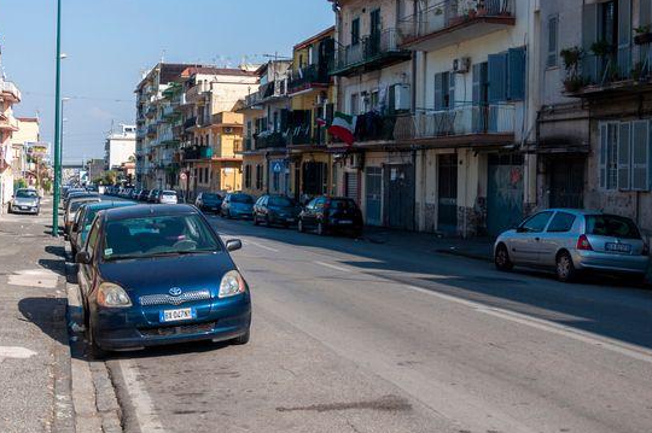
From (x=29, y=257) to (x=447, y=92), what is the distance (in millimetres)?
19143

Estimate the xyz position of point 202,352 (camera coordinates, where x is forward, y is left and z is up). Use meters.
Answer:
(10.27, 1.34, -1.47)

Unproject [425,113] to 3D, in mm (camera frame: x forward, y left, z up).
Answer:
(36031, -3772, 3909)

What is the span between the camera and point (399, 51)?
3902 cm

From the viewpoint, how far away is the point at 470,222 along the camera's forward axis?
3423 centimetres

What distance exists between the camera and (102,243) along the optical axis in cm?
1113

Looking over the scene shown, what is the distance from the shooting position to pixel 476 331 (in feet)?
38.1

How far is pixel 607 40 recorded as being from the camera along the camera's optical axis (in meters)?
26.1

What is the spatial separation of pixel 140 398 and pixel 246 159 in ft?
214

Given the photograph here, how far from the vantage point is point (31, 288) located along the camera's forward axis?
51.8ft

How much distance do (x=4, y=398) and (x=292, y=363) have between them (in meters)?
2.95

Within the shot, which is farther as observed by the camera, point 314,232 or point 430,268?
point 314,232

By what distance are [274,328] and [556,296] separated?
634cm

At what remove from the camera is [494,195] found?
3293 centimetres

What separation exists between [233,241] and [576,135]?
59.1ft

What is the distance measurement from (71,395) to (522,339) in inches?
203

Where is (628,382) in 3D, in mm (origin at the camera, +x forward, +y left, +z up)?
(8628, -2671, -1467)

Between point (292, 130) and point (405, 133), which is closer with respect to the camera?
point (405, 133)

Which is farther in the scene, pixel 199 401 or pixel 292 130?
pixel 292 130

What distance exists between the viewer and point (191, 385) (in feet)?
28.6

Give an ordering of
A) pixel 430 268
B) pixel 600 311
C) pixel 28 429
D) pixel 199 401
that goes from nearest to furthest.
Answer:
pixel 28 429 → pixel 199 401 → pixel 600 311 → pixel 430 268

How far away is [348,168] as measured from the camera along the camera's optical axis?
155 ft

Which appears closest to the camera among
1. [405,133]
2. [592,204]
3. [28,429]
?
[28,429]
